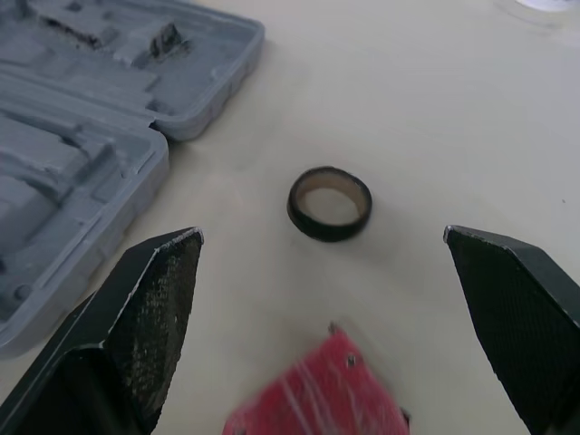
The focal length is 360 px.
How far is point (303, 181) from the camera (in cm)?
19.3
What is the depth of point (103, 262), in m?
0.159
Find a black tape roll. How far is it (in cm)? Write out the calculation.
Pixel: (324, 177)
Edges: (293, 187), (366, 223)
Apparent size = √((366 - 293)² + (223 - 187)²) = 81 px
True size ≈ 4.2 cm
Distance from the camera = focal length · true size / apparent size = 360 · 4.2 / 81 = 18.7 cm
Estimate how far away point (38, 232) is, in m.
0.160
